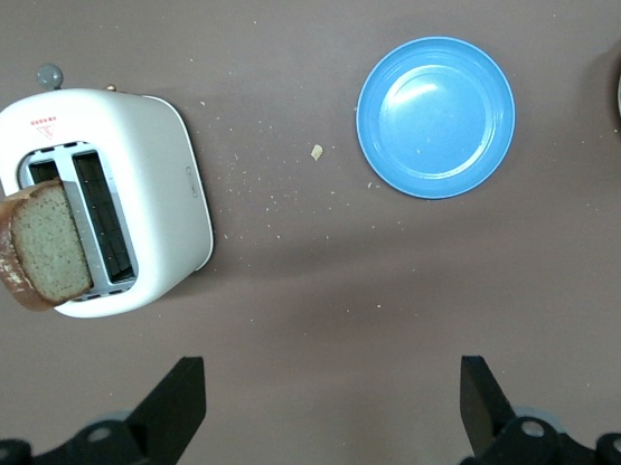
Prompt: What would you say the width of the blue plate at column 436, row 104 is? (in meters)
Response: 0.198 m

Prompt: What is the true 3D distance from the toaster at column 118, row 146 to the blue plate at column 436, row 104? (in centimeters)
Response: 36.3 cm

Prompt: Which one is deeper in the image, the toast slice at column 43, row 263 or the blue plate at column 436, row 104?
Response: the blue plate

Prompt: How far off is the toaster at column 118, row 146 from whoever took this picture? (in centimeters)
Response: 40.2 cm

